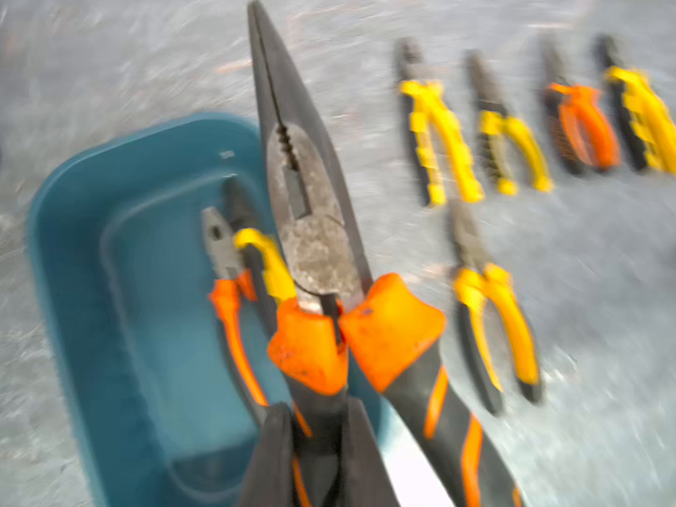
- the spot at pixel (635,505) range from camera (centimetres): 28.8
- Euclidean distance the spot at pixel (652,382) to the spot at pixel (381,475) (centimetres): 37.4
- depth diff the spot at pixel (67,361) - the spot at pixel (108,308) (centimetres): -5.5
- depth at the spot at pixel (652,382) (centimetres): 31.7
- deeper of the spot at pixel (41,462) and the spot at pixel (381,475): spot at pixel (41,462)
